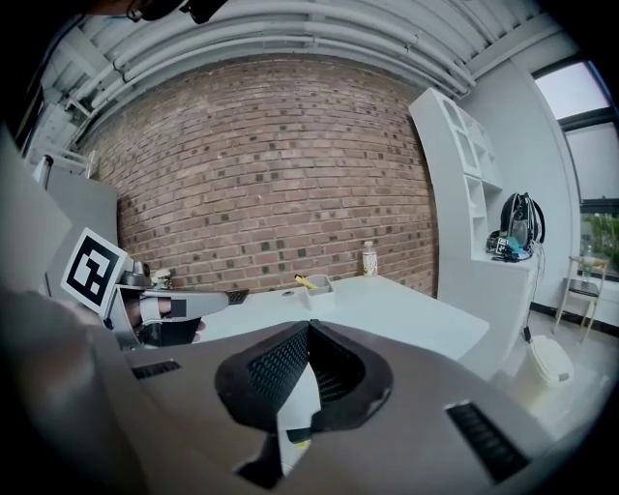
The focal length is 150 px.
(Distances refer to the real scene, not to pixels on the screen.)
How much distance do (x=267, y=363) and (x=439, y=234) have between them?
116.2 centimetres

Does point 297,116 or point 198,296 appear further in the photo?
point 297,116

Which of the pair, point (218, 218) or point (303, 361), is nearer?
point (303, 361)

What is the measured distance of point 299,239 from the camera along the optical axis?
2.379ft

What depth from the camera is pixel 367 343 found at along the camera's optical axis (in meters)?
0.070

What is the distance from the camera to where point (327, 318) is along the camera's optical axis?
0.414m

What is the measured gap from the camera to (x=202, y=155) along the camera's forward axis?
606 millimetres

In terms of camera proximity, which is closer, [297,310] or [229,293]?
[297,310]

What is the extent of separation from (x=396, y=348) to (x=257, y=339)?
76 millimetres

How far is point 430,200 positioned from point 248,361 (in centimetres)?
125.8

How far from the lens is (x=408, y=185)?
2.652 ft

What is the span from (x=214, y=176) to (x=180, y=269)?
526mm

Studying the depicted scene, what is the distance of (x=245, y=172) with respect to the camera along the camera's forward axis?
25.82 inches

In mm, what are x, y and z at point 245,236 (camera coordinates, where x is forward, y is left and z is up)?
(682, 321, 61)

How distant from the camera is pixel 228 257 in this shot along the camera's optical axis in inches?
26.58

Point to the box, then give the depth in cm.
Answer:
(319,282), 56.5 cm

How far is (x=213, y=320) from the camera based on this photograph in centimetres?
44.9

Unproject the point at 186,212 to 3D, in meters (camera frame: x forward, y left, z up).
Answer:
(0.619, 0.651, 0.192)
